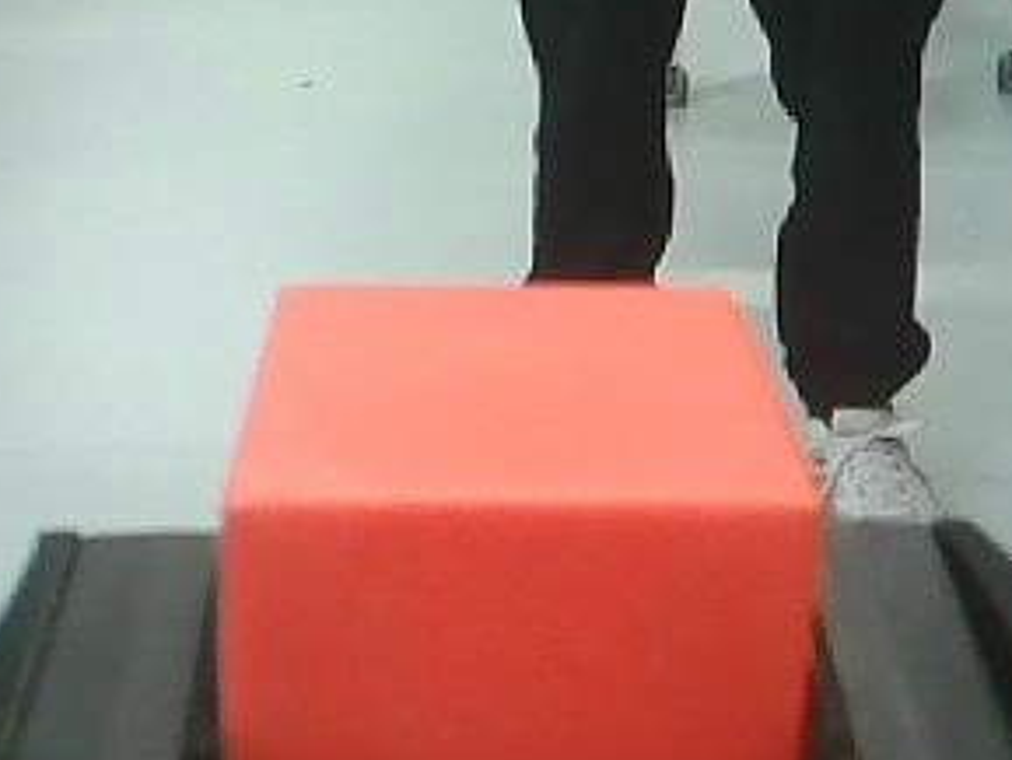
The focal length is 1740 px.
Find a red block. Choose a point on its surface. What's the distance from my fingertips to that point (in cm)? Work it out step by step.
Where the fingertips would meet: at (501, 617), depth ~ 12.0 cm
Red block: at (516, 576), depth ~ 10.0 cm
Ahead = object depth - fingertip depth = 10.0 - 12.0 = -2.0 cm
Right of the fingertips ~ 0.1 cm
Down from the fingertips ~ -0.7 cm
Total distance = sqrt(ahead**2 + right**2 + down**2) = sqrt((-2.0)**2 + 0.1**2 + (-0.7)**2) = 2.1 cm
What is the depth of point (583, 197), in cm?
158.1
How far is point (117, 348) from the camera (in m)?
1.930
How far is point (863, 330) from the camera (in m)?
1.573
